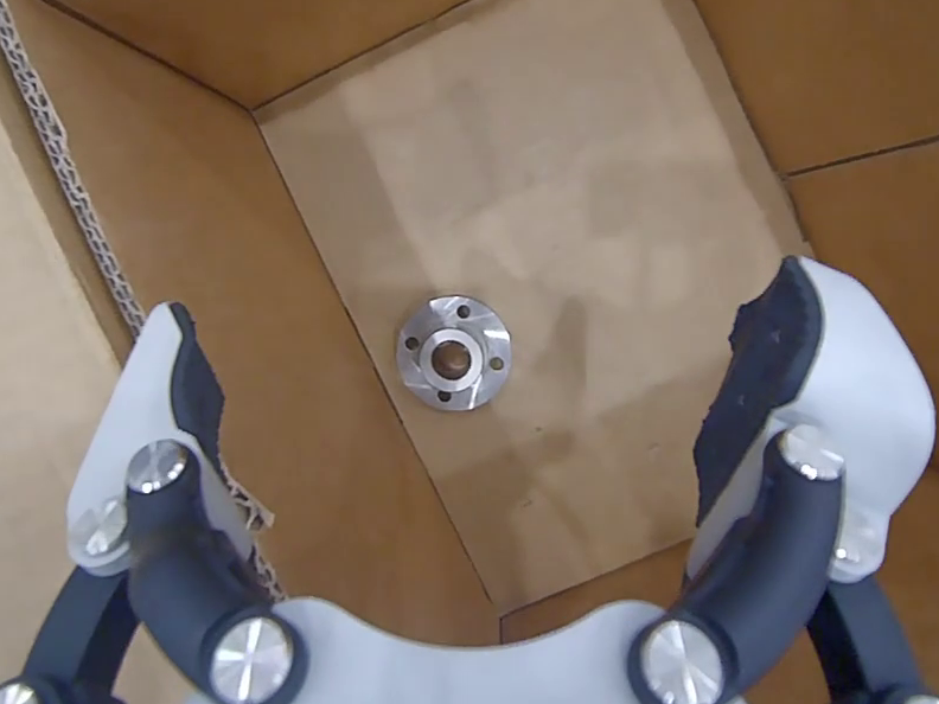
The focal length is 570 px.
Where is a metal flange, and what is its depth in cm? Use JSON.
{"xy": [454, 370], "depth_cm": 27.6}
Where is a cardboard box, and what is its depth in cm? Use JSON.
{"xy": [877, 4], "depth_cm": 16.1}
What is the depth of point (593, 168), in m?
0.273
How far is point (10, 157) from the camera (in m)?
0.123
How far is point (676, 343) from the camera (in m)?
0.275
